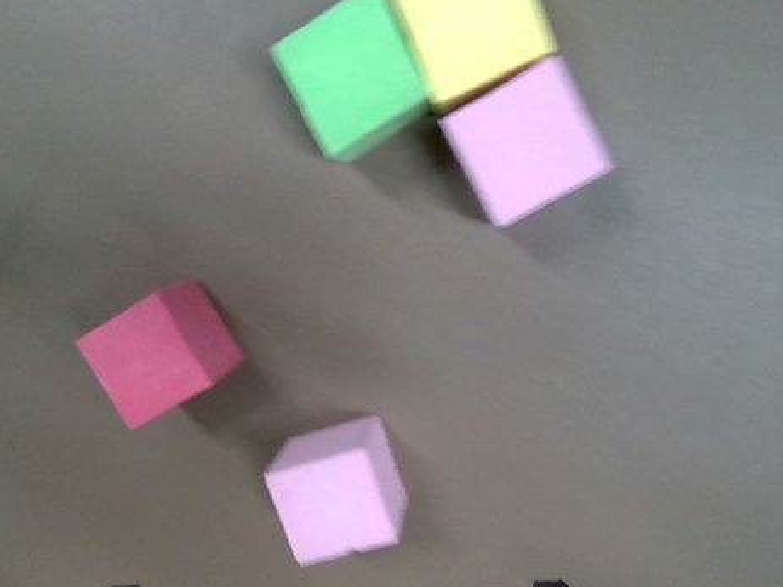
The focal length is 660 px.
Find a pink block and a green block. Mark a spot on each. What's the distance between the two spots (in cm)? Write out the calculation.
Pink block: pixel (169, 347), depth: about 35.8 cm
Green block: pixel (348, 67), depth: about 31.9 cm
Gap across the image: about 16.9 cm
Depth gap = 35.8 - 31.9 = 3.9 cm
Total distance = sqrt(gap across the image^2 + depth gap^2) = sqrt(16.9^2 + 3.9^2) = 17.3 cm
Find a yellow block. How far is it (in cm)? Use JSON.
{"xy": [468, 4], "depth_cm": 30.8}
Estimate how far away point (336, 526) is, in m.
0.376
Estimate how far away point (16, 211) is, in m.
0.417
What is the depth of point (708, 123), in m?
0.358
